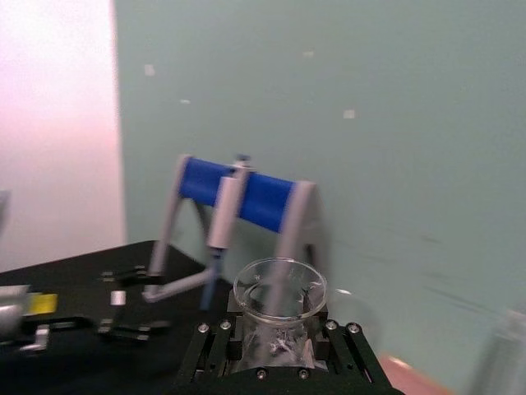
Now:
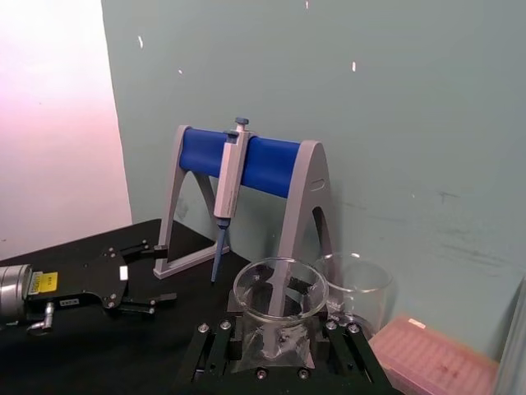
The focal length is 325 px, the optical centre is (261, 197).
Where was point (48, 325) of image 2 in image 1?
[43, 347]
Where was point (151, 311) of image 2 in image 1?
[143, 338]
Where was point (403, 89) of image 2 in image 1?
[393, 139]
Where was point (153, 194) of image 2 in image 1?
[149, 216]
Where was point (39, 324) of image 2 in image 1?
[32, 345]
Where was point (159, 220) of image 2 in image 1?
[153, 242]
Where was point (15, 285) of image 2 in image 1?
[13, 306]
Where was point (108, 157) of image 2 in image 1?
[108, 176]
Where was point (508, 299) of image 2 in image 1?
[486, 343]
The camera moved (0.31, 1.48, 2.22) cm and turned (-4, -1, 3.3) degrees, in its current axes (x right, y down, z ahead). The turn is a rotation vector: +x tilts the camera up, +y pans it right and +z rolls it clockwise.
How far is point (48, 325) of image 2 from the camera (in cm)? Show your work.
Match in image 1: (43, 347)
Lens distortion: small
With the camera's turn undone = (43, 347) rotated by (4, 1, -3.3) degrees = (65, 330)
Shift in x = 65 − 48 = 17 px
Pixels from centre = 65 − 261 = -196 px
Depth = (focal length × move right − pixels from centre × move ahead) / shift = (325 × 0.31 − (-196) × 2.22) / 17 = (100.75 − (-435.12)) / 17 = 535.87 / 17 = 31.5 cm
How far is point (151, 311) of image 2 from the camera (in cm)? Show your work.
Match in image 1: (143, 338)
Lens distortion: small
With the camera's turn undone = (143, 338) rotated by (4, 1, -3.3) degrees = (160, 317)
Shift in x = 160 − 151 = 9 px, too small to triangulate
Depth ≈ 34.8 cm
